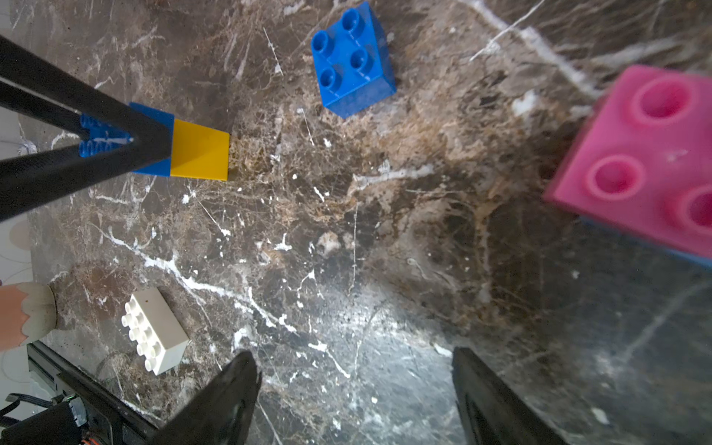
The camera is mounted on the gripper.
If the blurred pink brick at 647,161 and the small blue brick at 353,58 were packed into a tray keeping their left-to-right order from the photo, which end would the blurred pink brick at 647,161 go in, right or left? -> Right.
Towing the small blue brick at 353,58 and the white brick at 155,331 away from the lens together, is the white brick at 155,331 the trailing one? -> No.
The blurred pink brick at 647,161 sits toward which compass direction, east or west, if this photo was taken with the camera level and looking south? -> West.
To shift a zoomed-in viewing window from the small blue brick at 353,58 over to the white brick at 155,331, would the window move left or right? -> Left.
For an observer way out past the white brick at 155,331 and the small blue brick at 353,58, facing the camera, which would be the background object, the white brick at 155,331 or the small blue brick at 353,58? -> The small blue brick.
